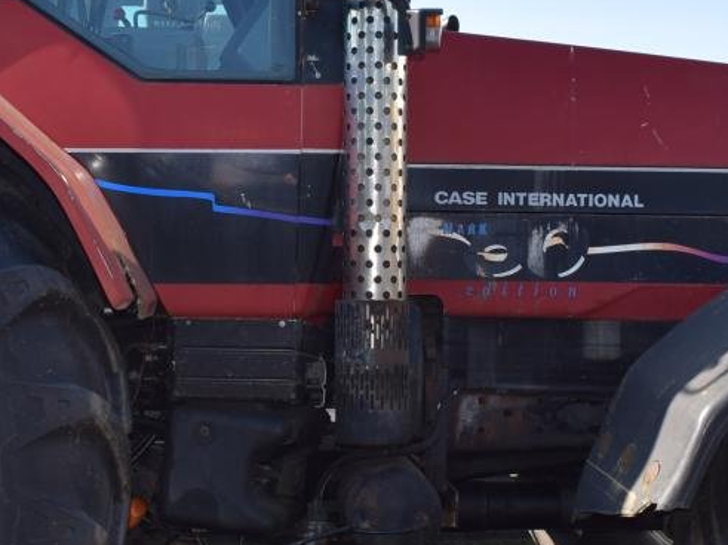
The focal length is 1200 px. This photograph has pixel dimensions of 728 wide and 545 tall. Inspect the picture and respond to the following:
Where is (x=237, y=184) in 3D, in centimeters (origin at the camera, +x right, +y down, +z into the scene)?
(-29, -20, 273)

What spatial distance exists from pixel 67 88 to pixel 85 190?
0.39m

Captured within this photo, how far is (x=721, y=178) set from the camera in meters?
3.16

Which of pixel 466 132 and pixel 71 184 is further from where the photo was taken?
pixel 466 132

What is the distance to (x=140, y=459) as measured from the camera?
111 inches

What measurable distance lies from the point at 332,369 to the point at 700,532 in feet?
2.87

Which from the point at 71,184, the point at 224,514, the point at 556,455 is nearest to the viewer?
the point at 71,184

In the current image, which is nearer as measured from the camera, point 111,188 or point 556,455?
point 111,188

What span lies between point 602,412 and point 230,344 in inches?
40.7

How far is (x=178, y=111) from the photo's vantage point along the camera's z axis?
2687 millimetres

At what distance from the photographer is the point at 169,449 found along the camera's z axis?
2741 millimetres

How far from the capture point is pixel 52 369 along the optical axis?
86.9 inches

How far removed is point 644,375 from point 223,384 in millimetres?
955

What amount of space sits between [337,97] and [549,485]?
4.01 ft

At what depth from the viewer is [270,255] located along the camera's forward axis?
2.78 meters

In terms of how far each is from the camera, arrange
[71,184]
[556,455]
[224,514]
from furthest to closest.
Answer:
[556,455] > [224,514] > [71,184]

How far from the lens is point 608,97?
3100mm

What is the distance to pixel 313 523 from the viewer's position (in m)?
2.95

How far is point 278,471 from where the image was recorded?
2.82 meters

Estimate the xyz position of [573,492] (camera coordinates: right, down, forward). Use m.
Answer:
(0.54, 0.57, 3.20)

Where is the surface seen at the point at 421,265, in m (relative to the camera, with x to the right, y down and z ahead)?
(0.14, -0.02, 3.04)

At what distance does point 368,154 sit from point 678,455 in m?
0.90

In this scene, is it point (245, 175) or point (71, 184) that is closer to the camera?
point (71, 184)
